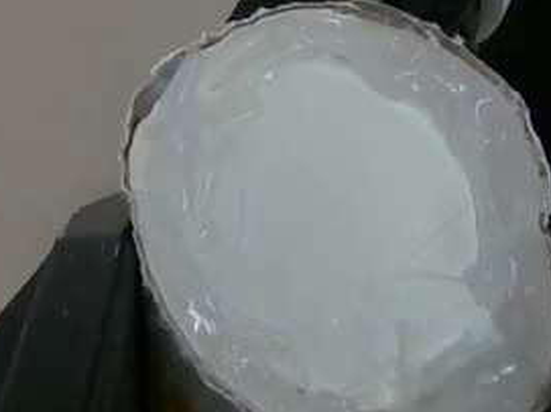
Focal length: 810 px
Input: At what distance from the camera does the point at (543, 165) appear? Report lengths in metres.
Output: 0.086 m
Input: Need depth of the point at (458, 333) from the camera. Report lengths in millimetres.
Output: 75 mm
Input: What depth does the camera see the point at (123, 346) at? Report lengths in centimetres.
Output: 6.9 cm
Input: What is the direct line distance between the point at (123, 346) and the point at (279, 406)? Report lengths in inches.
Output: 0.6 in
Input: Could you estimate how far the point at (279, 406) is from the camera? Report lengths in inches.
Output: 2.7 in
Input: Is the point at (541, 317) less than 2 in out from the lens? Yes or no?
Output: No
